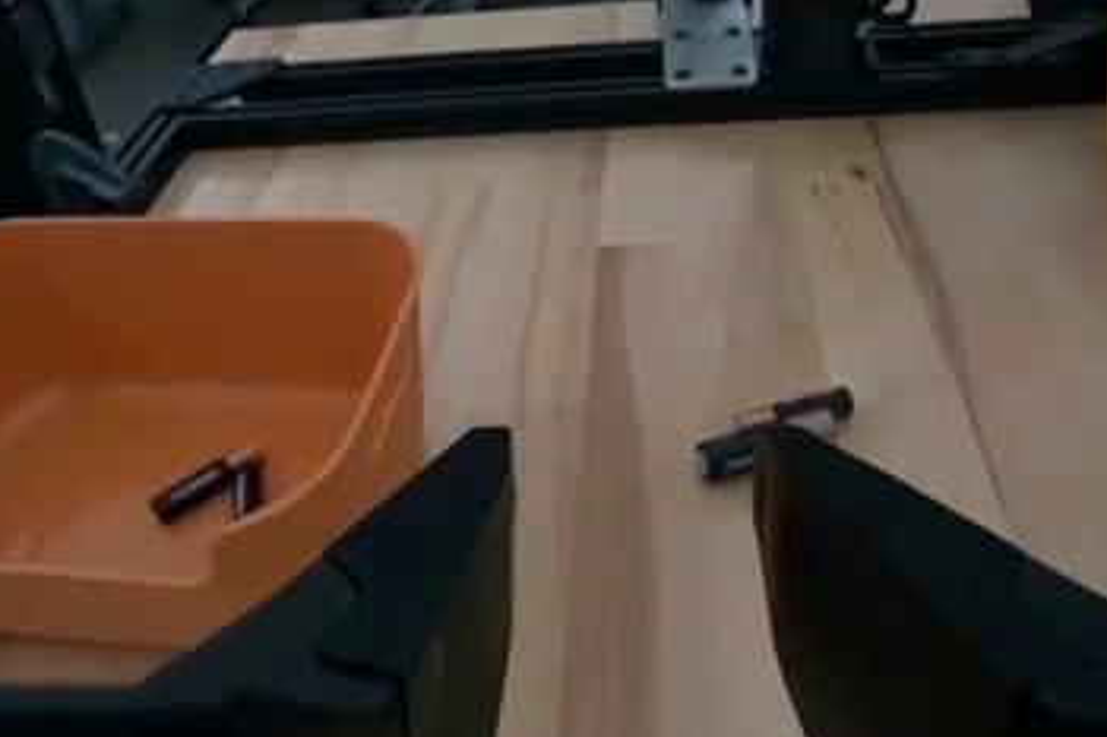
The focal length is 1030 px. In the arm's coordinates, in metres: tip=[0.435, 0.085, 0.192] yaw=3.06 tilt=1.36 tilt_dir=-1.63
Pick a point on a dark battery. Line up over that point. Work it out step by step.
Dark battery: at (200, 485)
Spot straight below the gripper: below the picture
Offset right in the picture ≈ -0.148 m
Offset up in the picture ≈ 0.193 m
Picture right, in the arm's axes = (cos(yaw), sin(yaw)) = (cos(3.06), sin(3.06)) = (-0.997, 0.082)
Picture up, in the arm's axes = (-sin(yaw), cos(yaw)) = (-0.082, -0.997)
Move = offset right × picture right + offset up × picture up = -0.148 × (-0.997, 0.082) + 0.193 × (-0.082, -0.997) = (0.132, -0.205) m
New position = tip + move = (0.435, 0.085) + (0.132, -0.205) = (0.567, -0.120) m
Distance to move = √(0.132² + (-0.205)²) = 0.244 m
Lined up before the move (within 0.02 m)? 0.244 ≥ 0.02, so no
